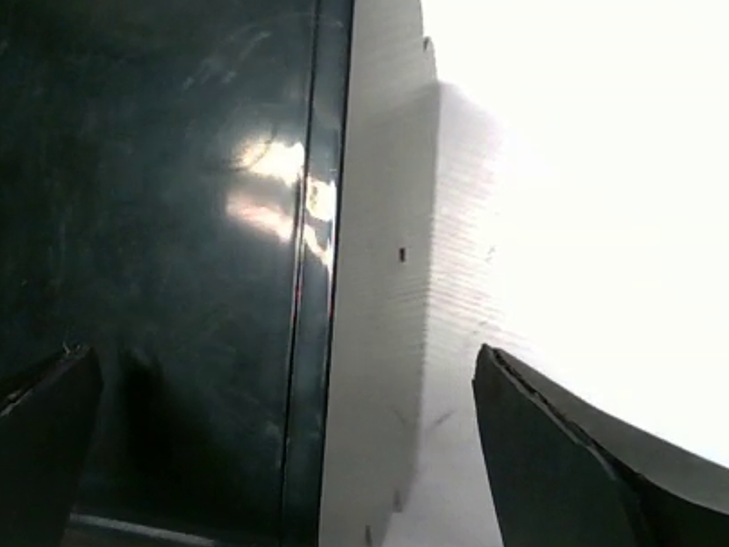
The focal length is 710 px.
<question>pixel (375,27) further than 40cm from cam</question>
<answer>No.</answer>
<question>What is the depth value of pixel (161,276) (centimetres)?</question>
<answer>Approx. 15.7cm.</answer>
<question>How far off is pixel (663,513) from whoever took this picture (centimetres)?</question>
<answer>Approx. 7.3cm.</answer>
